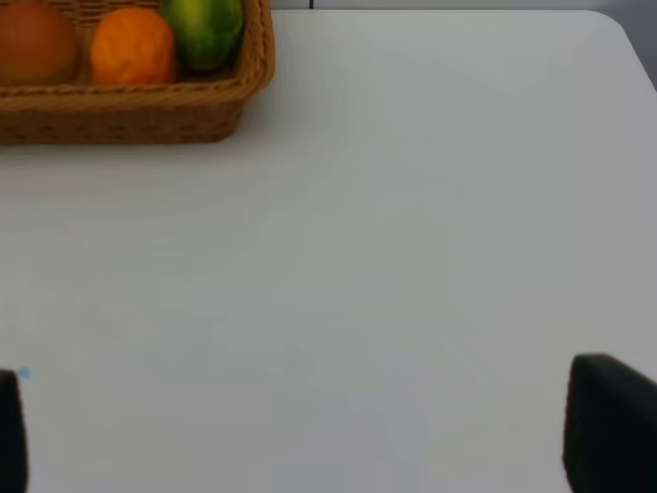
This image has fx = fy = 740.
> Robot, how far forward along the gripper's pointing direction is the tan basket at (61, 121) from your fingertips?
0.391 m
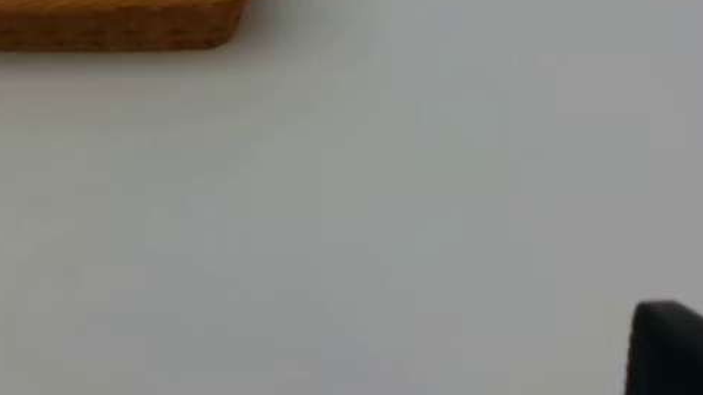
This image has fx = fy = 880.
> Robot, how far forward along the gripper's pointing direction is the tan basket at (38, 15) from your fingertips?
0.382 m
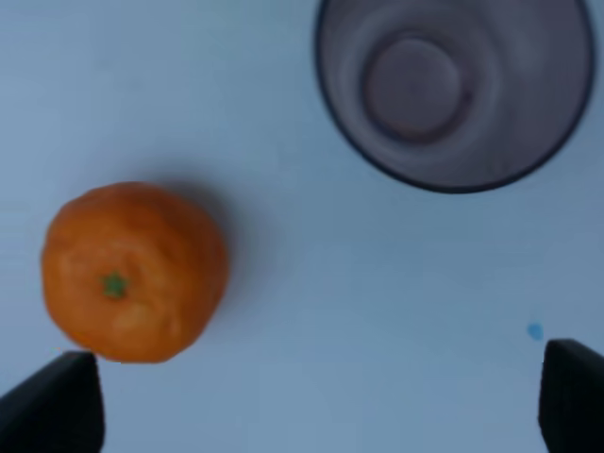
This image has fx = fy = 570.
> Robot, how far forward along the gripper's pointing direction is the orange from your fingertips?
0.089 m
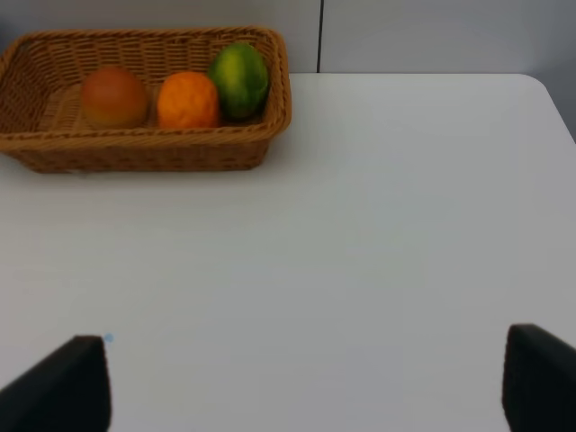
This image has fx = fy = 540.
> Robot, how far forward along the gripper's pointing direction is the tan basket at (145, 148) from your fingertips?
0.381 m
